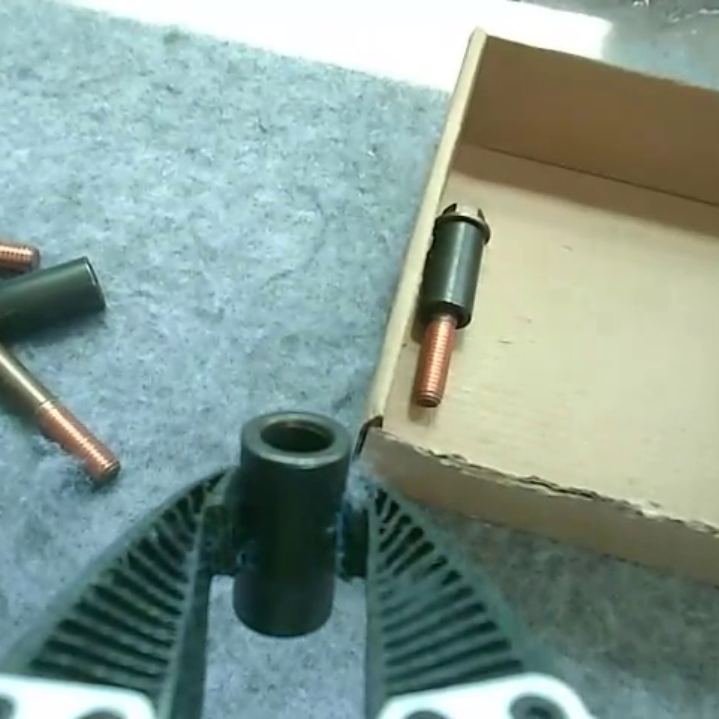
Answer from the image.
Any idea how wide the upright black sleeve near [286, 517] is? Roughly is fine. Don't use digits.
Two centimetres
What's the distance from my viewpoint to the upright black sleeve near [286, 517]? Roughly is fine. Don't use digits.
Twelve centimetres
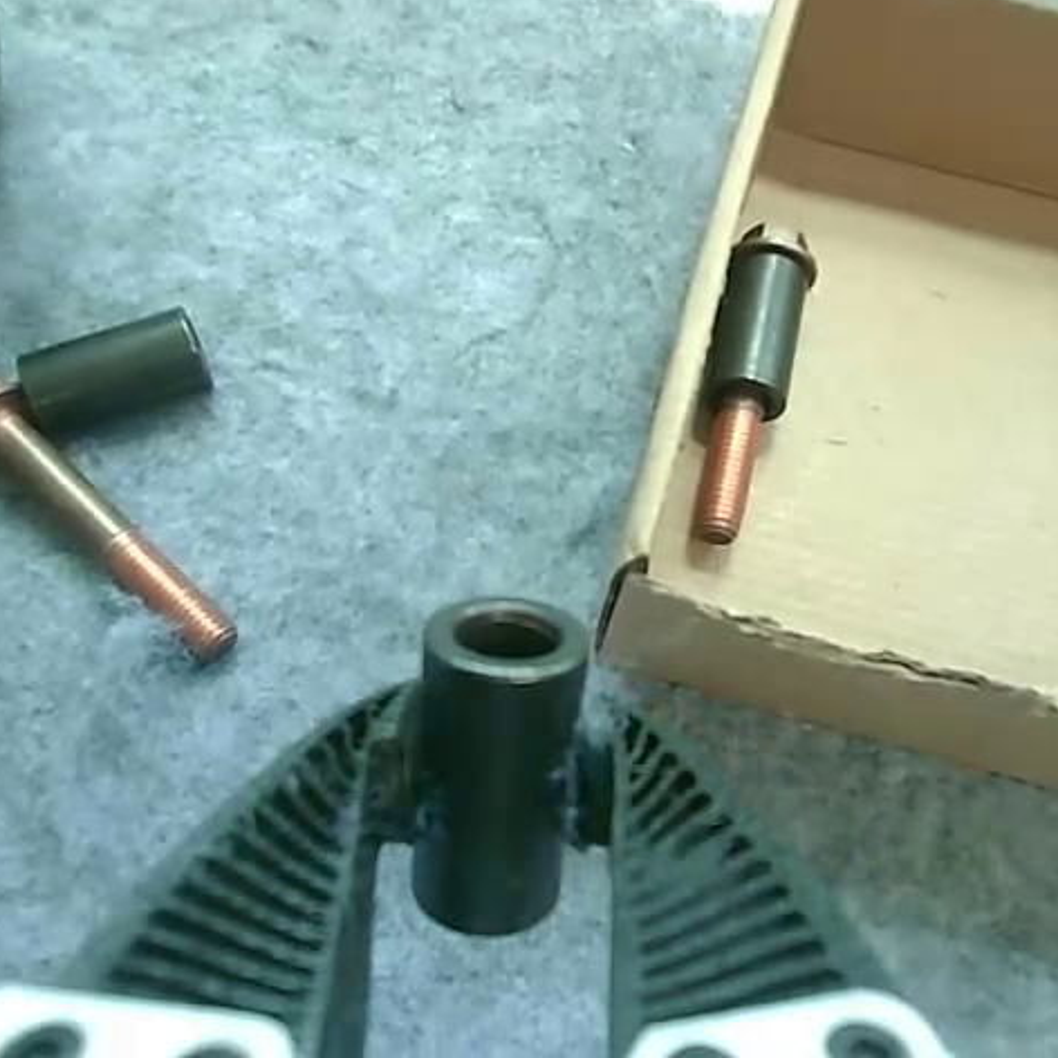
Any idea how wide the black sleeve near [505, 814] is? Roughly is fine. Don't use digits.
Two centimetres
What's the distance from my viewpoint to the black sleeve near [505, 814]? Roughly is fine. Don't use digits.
Twelve centimetres
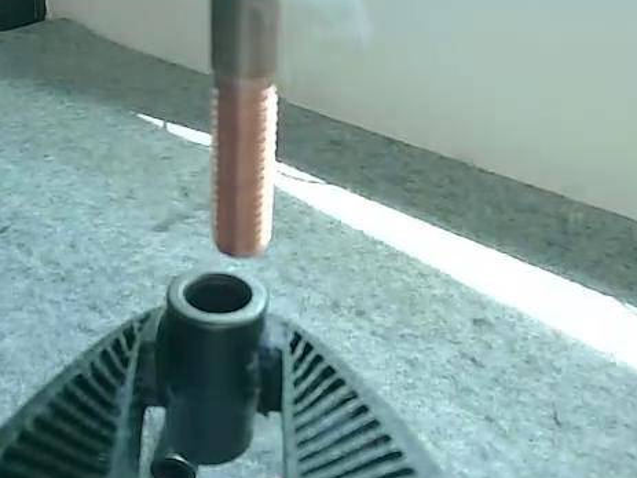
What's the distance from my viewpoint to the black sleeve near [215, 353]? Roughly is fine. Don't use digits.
Eleven centimetres
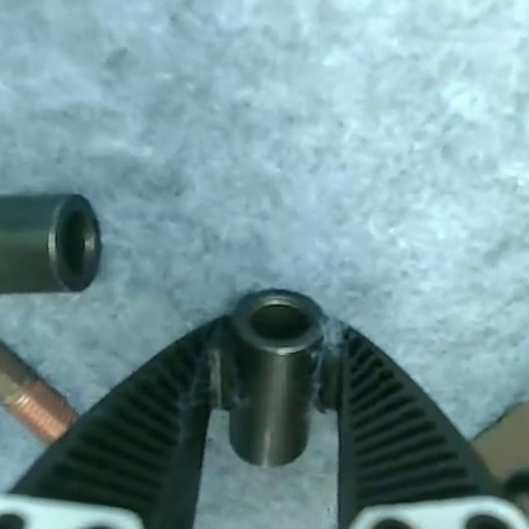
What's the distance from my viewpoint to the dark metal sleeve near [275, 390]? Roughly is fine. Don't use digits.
Eleven centimetres
